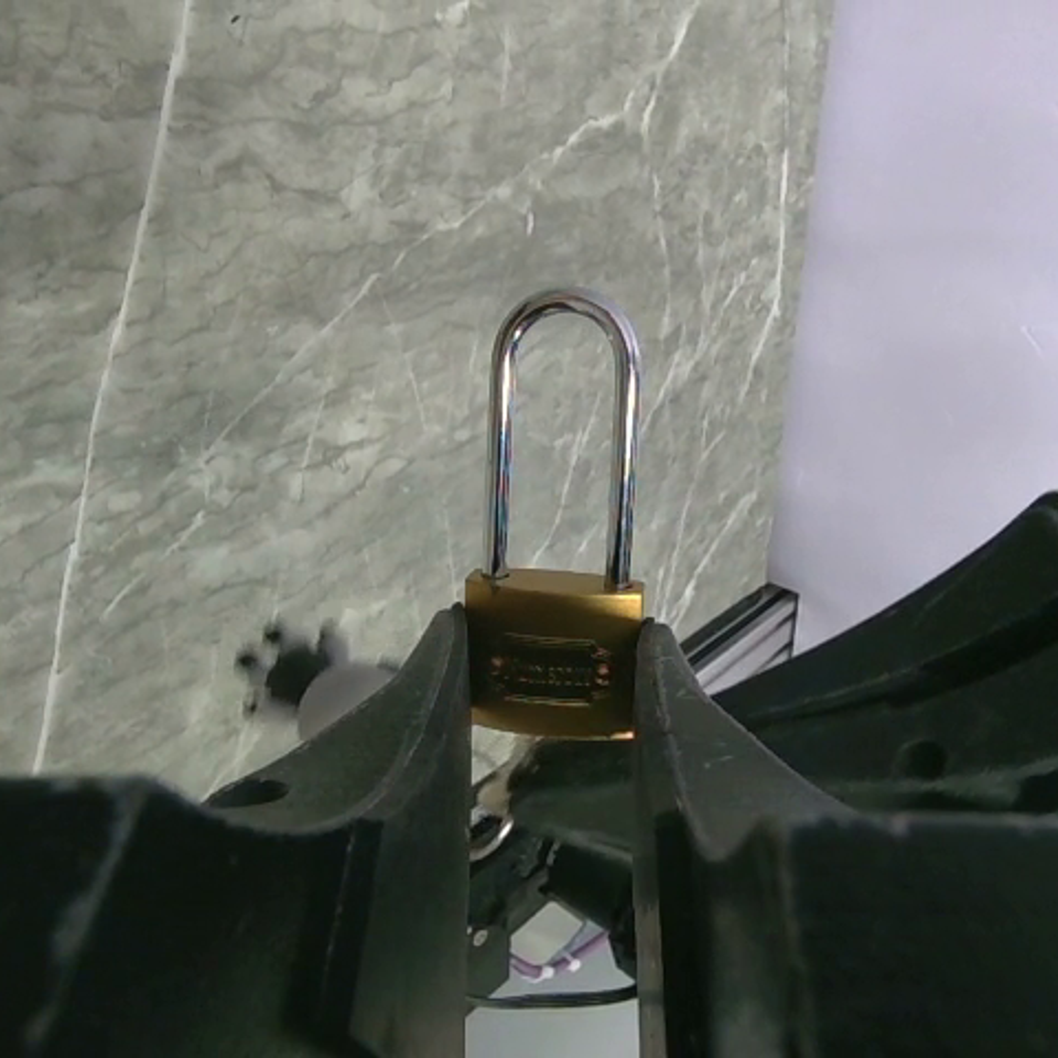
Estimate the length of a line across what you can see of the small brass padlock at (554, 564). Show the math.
True size ≈ 7.2 cm
Opposite edges: (554, 292), (554, 735)
Size in pixels = 735 − 292 = 443 px
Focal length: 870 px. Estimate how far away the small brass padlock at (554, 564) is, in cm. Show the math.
Distance = focal length × true size ÷ size in pixels = 870 × 7.2 ÷ 443 = 14.1 cm
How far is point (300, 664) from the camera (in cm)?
34.6
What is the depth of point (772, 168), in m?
0.510
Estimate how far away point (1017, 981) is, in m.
0.030
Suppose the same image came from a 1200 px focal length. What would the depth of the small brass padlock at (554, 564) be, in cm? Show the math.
Distance = focal length × true size ÷ size in pixels = 1200 × 7.2 ÷ 443 = 19.5 cm
